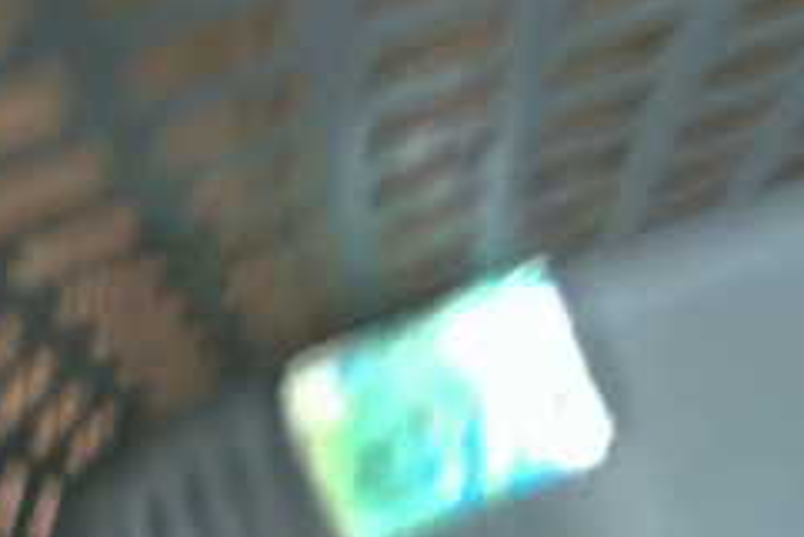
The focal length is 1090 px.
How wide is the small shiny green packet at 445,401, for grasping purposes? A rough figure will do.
~0.05 metres.
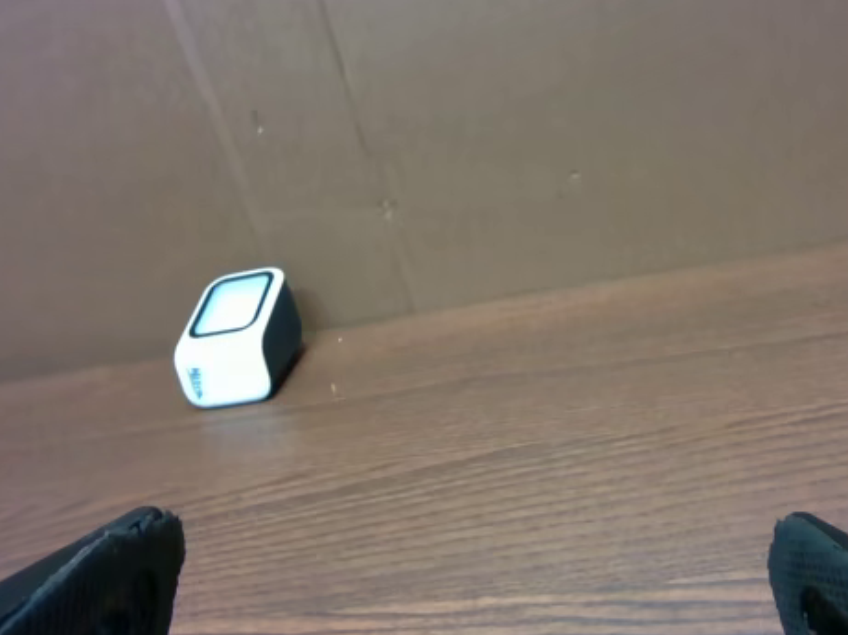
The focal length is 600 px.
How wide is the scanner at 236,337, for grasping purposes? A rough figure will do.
~0.12 metres.
